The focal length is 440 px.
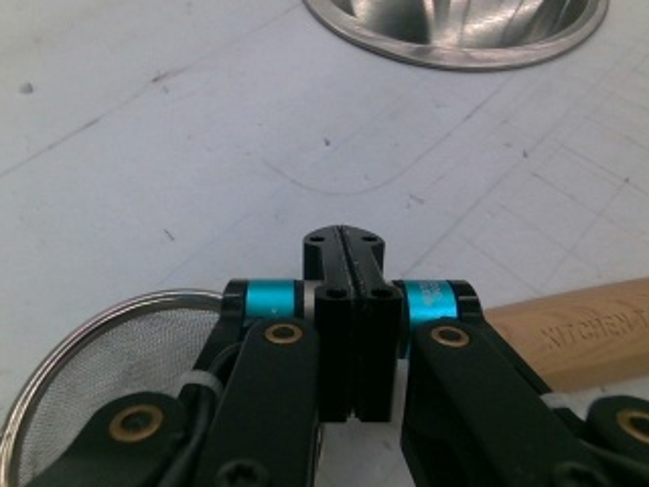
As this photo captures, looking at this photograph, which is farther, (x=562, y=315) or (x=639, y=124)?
(x=639, y=124)

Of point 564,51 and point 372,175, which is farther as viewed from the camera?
point 564,51

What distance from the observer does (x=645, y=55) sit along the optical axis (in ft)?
0.636

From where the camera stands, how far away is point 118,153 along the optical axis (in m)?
0.156

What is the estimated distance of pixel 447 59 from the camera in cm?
18.5

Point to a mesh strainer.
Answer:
(110,374)

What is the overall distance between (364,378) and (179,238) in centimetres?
8.6

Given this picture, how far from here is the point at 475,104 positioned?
0.575 feet

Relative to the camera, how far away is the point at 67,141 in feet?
0.519

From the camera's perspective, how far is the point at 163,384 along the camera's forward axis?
97 millimetres

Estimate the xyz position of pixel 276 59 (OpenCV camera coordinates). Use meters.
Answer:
(-0.021, -0.078, 0.186)

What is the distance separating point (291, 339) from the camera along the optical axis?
0.204ft

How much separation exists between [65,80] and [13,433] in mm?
145

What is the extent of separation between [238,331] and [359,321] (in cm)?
2.0

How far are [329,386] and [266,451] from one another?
3.0 centimetres

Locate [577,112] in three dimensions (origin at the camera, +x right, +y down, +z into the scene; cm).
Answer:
(9.7, -5.0, 17.4)

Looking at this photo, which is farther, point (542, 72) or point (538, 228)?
point (542, 72)

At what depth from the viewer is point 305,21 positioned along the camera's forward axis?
20.1 centimetres
